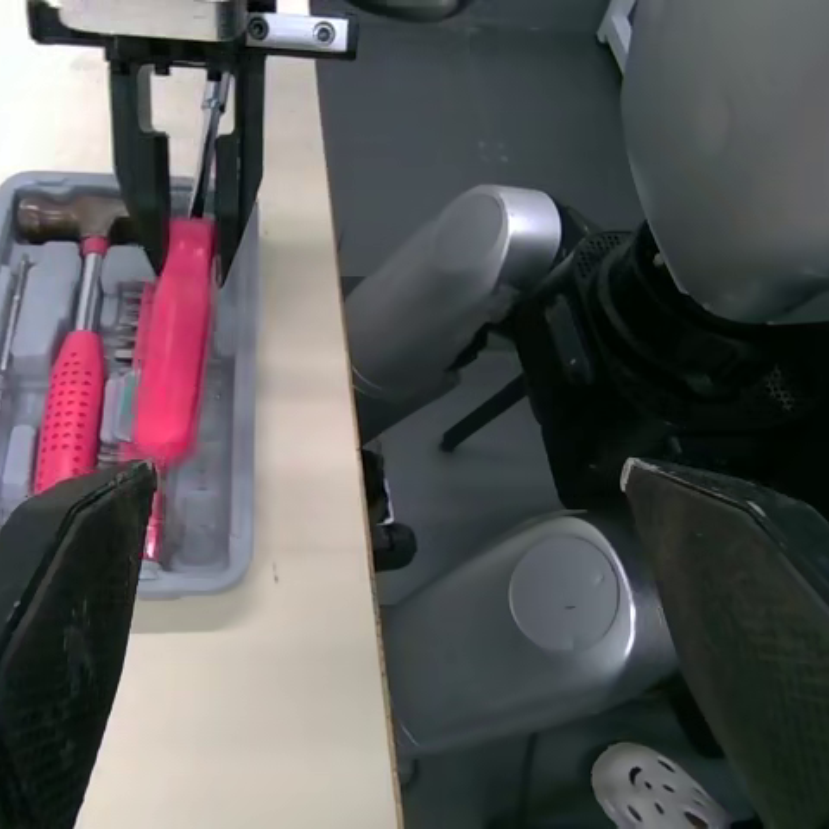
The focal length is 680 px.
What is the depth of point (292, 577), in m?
0.249
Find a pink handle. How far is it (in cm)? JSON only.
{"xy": [76, 396], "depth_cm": 25.6}
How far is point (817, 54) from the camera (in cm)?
16.2
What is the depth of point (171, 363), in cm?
20.5
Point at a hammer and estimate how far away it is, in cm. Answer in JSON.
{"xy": [83, 220], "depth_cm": 30.5}
